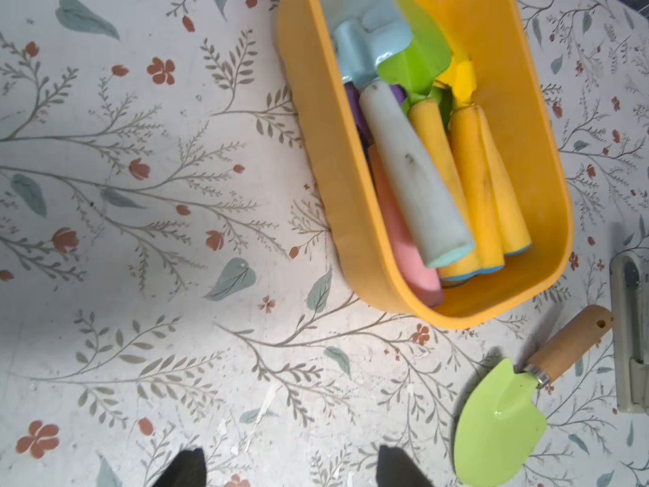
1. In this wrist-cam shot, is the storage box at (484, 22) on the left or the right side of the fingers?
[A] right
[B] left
A
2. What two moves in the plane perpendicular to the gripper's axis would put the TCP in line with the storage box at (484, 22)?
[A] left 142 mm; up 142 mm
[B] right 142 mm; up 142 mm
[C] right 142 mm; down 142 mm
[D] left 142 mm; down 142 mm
B
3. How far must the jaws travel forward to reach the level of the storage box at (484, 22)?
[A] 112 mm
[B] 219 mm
B
